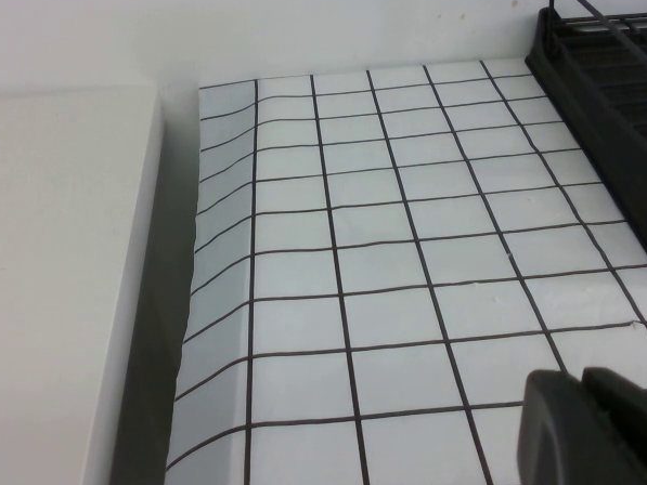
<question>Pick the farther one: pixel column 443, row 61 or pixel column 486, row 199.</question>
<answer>Pixel column 443, row 61 is the more distant one.</answer>
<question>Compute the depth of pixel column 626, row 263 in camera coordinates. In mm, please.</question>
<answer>The camera is 381 millimetres from pixel column 626, row 263.</answer>
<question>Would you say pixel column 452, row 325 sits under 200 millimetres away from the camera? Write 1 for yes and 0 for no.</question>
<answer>0</answer>
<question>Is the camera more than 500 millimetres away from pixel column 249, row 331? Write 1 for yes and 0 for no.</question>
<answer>0</answer>
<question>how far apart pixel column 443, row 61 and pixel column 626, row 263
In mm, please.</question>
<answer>Approximately 286 millimetres.</answer>
